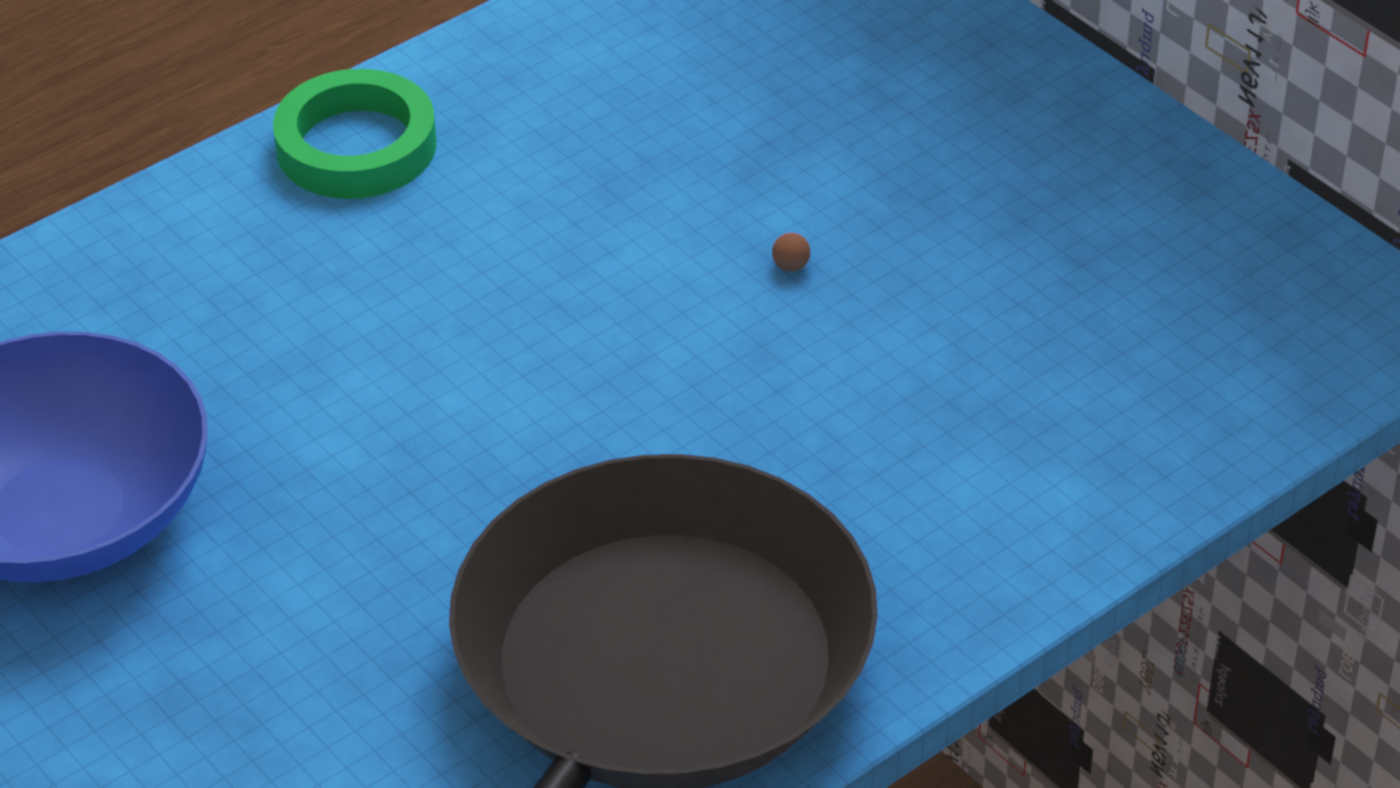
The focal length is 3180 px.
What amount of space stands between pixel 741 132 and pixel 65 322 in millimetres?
468

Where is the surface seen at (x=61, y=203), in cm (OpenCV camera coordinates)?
(-69.1, -20.6, 343.9)

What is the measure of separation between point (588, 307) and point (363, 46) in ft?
5.480

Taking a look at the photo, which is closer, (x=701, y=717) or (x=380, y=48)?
(x=701, y=717)

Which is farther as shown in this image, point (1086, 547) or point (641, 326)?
point (641, 326)

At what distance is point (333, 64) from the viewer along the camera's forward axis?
3605 millimetres

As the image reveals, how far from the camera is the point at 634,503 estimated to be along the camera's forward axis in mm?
1868

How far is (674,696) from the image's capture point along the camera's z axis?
5.856 ft

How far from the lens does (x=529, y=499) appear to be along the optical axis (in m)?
1.842

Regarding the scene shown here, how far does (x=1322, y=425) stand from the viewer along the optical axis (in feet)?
6.354

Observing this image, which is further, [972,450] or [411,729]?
[972,450]

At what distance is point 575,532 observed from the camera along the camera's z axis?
186.0cm

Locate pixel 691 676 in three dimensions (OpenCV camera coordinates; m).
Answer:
(-0.005, 0.160, 1.795)

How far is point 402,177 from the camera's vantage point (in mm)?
2105

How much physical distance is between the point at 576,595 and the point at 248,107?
5.965 feet

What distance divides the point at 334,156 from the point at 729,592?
454 mm

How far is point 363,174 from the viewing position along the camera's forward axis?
6.853 feet
